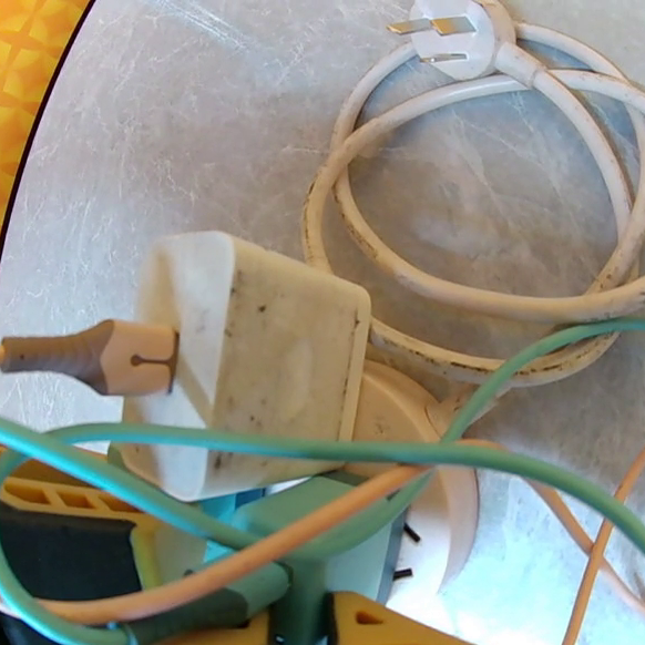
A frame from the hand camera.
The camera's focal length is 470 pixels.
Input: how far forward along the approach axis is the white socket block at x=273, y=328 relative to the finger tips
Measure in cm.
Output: 3.1 cm from the fingertips.
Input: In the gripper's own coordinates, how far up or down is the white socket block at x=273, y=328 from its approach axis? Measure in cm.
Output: Go 4.7 cm up.
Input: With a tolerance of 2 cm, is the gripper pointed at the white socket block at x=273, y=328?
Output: no
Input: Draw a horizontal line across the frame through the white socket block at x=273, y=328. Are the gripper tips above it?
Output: No.
